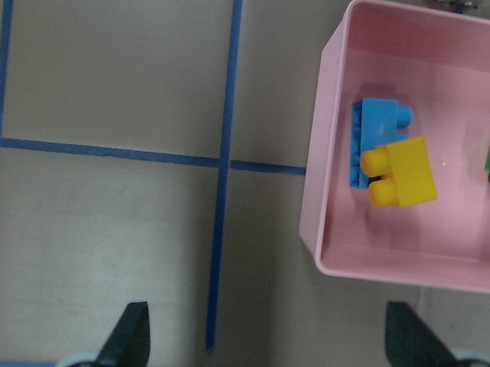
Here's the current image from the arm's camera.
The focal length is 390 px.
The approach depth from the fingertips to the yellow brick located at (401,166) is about 21 centimetres.
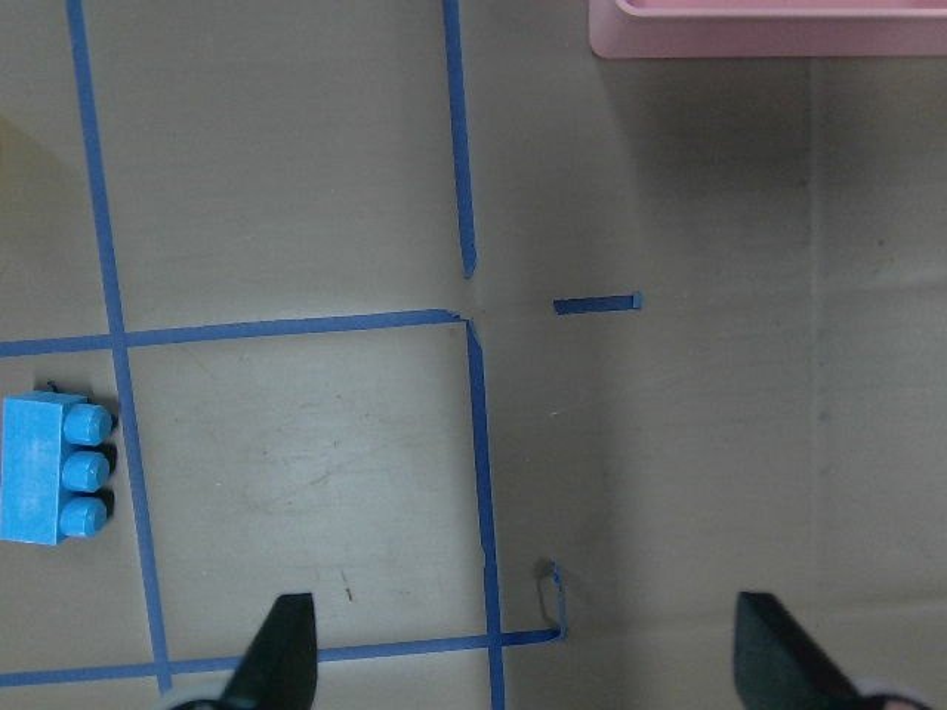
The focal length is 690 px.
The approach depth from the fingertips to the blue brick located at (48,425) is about 27 centimetres.
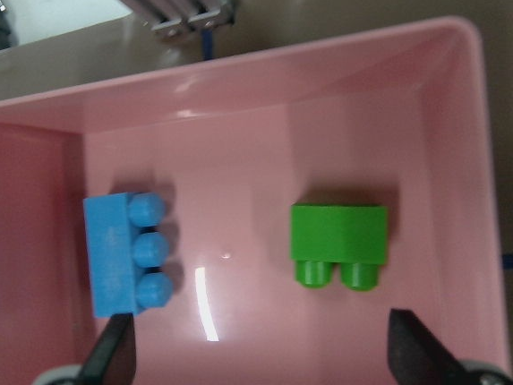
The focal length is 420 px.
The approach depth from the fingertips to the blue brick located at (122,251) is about 16 centimetres.
